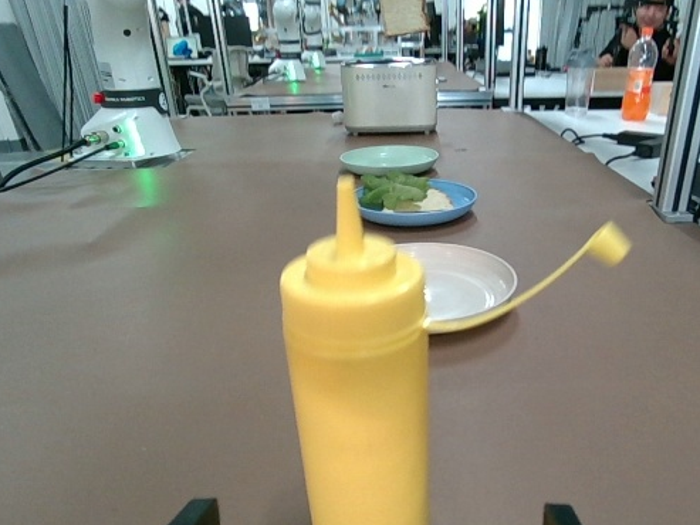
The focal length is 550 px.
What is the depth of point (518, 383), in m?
0.431
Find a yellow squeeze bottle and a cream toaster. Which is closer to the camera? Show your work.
Yellow squeeze bottle: pixel (351, 294), depth ≈ 20.9 cm
Cream toaster: pixel (388, 92), depth ≈ 142.0 cm
Depths: 20.9 < 142.0
Answer: yellow squeeze bottle
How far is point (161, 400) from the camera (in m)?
0.423
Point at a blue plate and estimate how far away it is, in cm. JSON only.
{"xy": [462, 195], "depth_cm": 85.6}
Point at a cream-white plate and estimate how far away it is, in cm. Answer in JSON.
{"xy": [467, 280], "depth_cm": 59.6}
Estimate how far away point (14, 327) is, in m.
0.538
